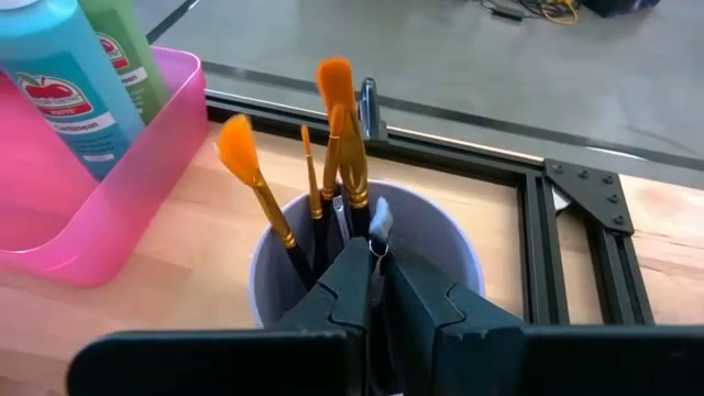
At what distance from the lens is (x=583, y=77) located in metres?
1.89

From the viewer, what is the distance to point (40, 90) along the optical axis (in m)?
0.20

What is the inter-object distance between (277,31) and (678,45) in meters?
2.37

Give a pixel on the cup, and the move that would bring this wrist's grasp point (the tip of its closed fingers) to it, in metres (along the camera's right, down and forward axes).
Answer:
[440,235], offset (0.024, -0.003, 0.028)

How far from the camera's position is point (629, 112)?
1.74 m

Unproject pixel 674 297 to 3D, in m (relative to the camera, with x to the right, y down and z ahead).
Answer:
(0.231, 0.074, 0.252)

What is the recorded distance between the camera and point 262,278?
11.9cm

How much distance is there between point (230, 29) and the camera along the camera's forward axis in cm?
199.9

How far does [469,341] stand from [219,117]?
1.063 feet

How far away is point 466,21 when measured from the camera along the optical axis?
85.71 inches

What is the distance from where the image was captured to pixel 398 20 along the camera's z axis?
7.044 ft

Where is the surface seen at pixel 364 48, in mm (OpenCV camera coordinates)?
(80, -794, 1950)

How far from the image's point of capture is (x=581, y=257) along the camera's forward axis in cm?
26.7

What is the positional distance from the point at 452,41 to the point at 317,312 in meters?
2.25

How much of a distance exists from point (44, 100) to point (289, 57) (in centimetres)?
179.7

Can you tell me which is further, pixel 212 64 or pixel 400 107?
pixel 212 64

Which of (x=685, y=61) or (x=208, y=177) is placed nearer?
(x=208, y=177)

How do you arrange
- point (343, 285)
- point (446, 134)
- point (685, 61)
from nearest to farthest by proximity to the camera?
point (343, 285)
point (446, 134)
point (685, 61)
